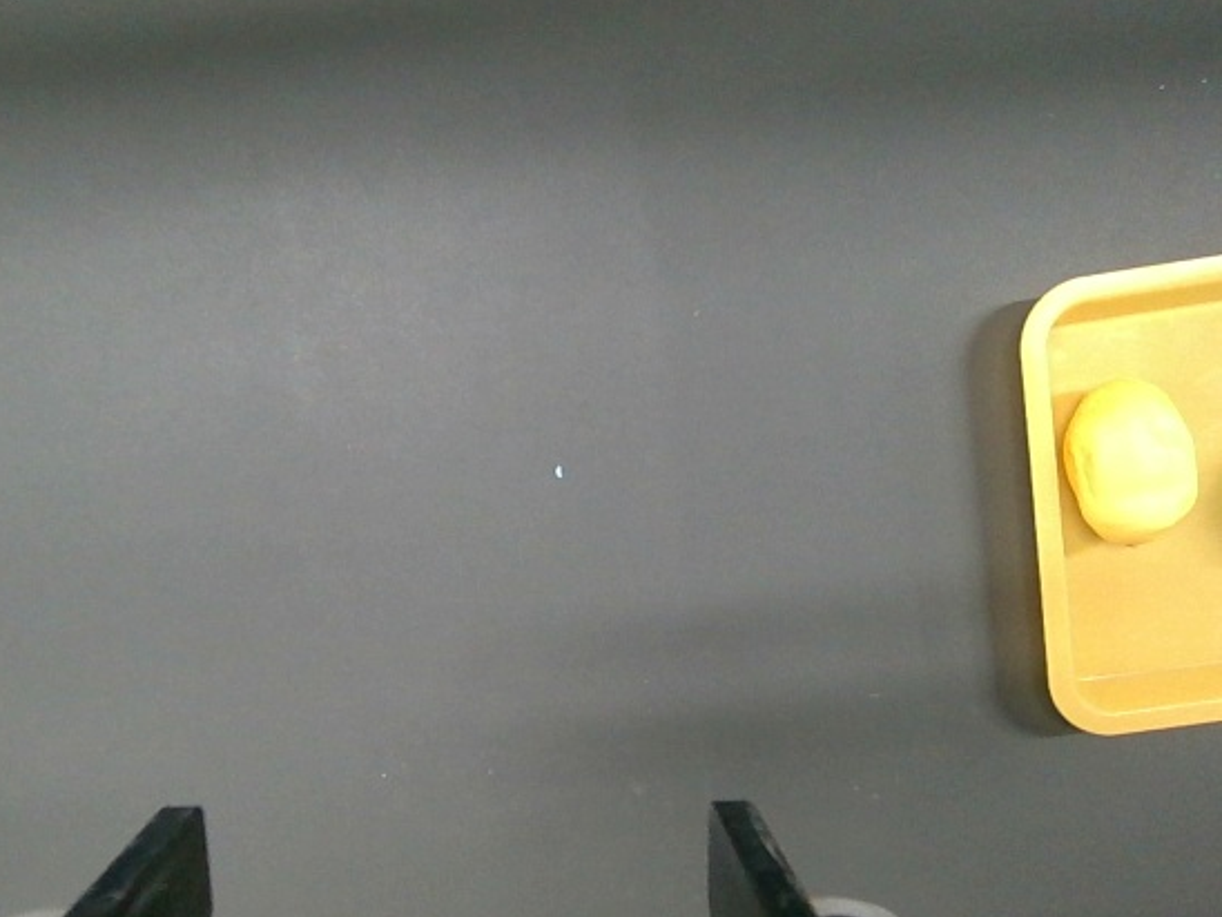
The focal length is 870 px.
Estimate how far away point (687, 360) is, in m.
0.51
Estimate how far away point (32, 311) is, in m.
0.52
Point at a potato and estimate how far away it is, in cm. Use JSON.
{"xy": [1127, 458], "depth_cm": 46.6}
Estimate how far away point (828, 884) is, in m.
0.54
